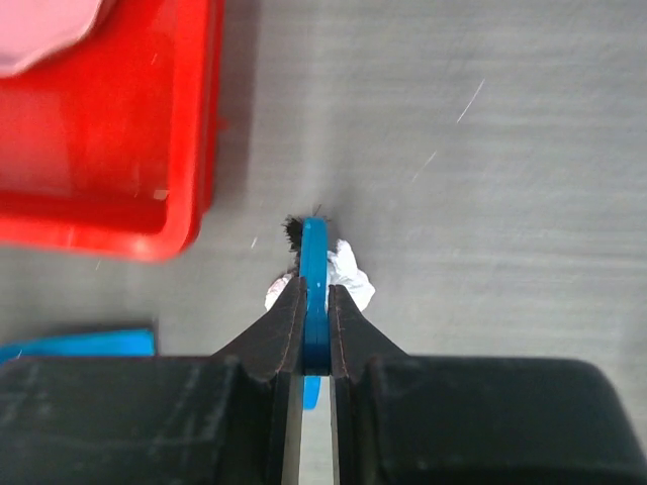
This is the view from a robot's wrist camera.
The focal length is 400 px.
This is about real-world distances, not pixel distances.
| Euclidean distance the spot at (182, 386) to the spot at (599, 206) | 29.0 centimeters |
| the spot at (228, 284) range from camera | 27.3 centimeters |
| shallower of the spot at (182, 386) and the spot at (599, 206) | the spot at (182, 386) |
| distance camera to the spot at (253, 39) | 24.8 centimeters |
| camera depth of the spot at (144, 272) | 27.5 centimeters |
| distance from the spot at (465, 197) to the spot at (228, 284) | 16.8 centimeters |
